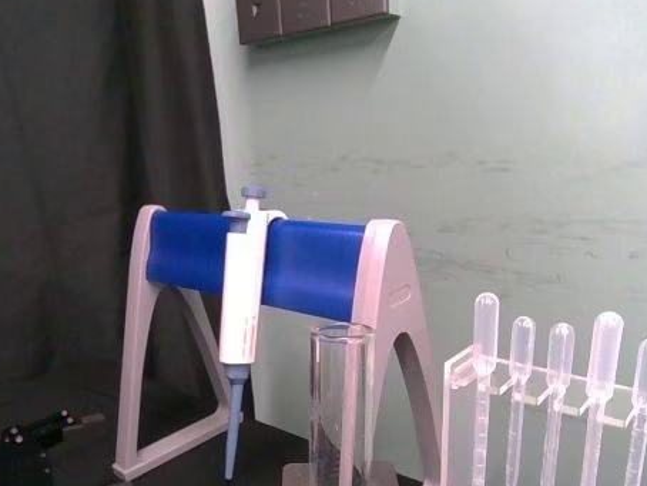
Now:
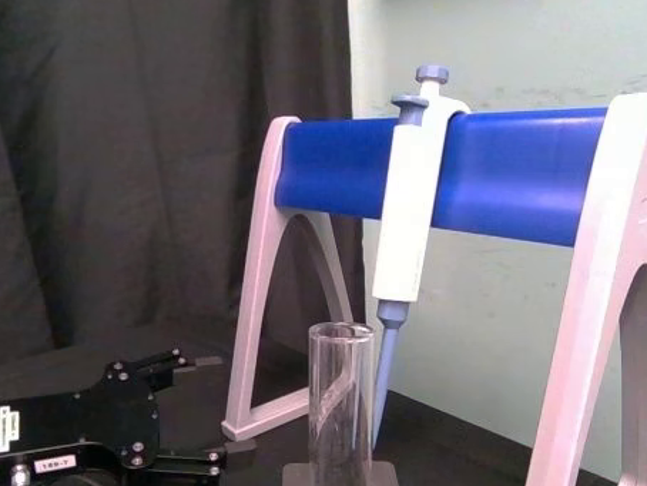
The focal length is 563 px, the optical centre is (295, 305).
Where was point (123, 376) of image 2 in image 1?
[18, 439]
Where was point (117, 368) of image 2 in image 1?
[13, 432]
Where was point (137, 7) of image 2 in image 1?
[17, 88]
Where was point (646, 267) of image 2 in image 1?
[404, 334]
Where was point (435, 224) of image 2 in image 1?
[265, 303]
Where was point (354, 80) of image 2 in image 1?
[225, 143]
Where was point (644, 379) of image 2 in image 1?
[423, 409]
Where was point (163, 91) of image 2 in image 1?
[46, 162]
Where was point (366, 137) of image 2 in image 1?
[214, 230]
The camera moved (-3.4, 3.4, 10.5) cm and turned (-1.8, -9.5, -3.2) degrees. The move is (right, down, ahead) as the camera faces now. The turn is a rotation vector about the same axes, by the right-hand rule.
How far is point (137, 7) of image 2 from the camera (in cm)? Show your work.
Same point in image 1: (17, 88)
Lens distortion: small
Without the rotation = (17, 88) rotated by (1.8, 9.5, 3.2) degrees = (135, 70)
Parallax in y = 70 - 7 = 63 px
Pixels from centre = 70 - 305 = -235 px
Depth = (focal length * move down - pixels from centre * move ahead) / parallax = (563 * 3.4 - (-235) * 10.5) / 63 = (1914.2 - (-2467.5)) / 63 = 4381.7 / 63 = 69.6 cm
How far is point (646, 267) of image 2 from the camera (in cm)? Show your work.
Same point in image 1: (404, 334)
Lens distortion: small
Without the rotation = (404, 334) rotated by (1.8, 9.5, 3.2) degrees = (503, 326)
Parallax in x = 503 - 646 = -143 px
Pixels from centre = 503 - 295 = 208 px
Depth = (focal length * move right - pixels from centre * move ahead) / parallax = (563 * (-3.4) - 208 * 10.5) / (-143) = (-1914.2 - 2184) / (-143) = -4098.2 / (-143) = 28.7 cm
